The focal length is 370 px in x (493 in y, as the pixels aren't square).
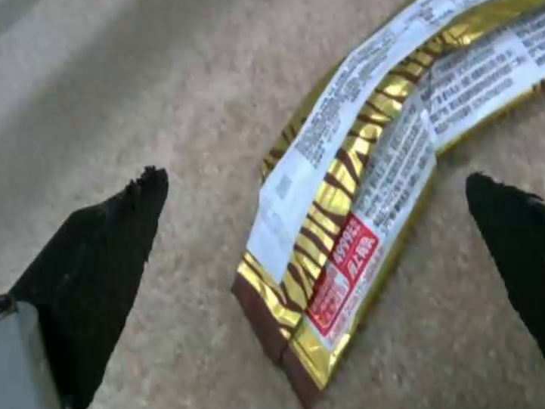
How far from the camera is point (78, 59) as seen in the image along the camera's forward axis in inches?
10.70

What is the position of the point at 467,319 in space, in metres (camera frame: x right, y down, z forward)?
(0.067, 0.029, 0.123)

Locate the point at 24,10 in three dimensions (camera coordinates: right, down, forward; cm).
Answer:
(-22.3, -13.1, 33.4)

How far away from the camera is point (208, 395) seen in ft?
0.484

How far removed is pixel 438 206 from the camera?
14.0 cm

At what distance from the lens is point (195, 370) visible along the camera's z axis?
0.153 m

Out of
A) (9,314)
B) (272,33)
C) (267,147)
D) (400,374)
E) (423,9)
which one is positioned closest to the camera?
(9,314)

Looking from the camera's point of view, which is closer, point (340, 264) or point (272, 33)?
point (340, 264)

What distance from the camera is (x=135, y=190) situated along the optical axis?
10.8cm

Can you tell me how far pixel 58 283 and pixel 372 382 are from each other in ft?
0.327

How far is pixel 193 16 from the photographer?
0.791ft

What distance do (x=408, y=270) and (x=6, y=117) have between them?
0.292 m

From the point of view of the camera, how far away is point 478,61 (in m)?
0.130

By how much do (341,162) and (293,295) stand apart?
41 millimetres

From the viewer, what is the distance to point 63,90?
0.264 metres

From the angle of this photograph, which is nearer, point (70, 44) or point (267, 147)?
point (267, 147)

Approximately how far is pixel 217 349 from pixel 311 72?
111mm

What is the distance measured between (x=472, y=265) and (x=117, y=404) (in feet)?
0.485

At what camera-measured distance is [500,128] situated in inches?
5.58

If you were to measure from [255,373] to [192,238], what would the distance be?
0.192 feet

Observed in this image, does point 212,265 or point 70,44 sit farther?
point 70,44

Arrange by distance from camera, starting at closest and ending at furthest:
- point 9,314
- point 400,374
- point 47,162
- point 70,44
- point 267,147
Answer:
point 9,314 < point 400,374 < point 267,147 < point 47,162 < point 70,44

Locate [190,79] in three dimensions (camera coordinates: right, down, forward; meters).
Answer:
(-0.048, -0.056, 0.219)
